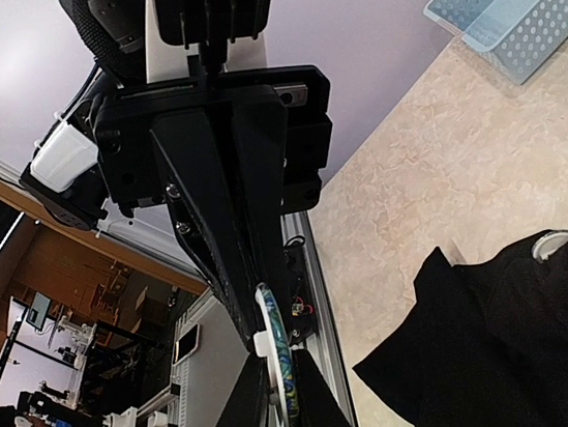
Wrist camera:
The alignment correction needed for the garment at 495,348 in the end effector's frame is 19.1 cm to the right and 14.3 cm down.
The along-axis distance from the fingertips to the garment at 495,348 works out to 9.1 cm.
